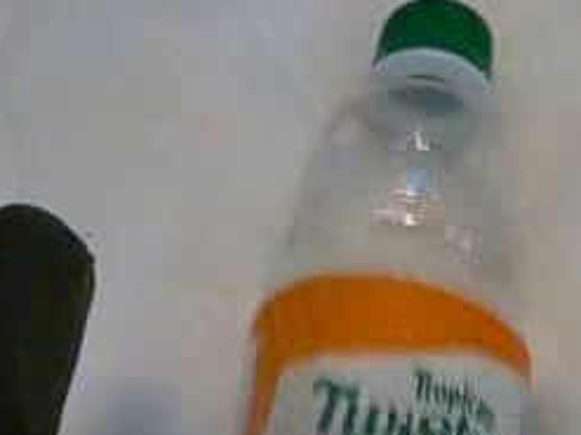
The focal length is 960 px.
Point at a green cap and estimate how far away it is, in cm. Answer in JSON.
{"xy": [438, 24], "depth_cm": 24.9}
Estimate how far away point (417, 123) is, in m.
0.219
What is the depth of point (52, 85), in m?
0.257
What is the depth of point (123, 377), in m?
0.221
